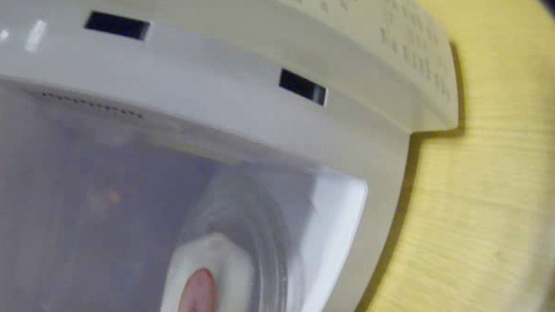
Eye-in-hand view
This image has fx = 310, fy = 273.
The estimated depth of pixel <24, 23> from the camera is 7 centimetres.
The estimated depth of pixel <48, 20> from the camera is 8 centimetres.
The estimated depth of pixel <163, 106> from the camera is 10 centimetres.
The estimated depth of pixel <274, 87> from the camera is 12 centimetres.
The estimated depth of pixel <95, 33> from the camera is 9 centimetres.
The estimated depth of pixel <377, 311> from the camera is 17 centimetres.
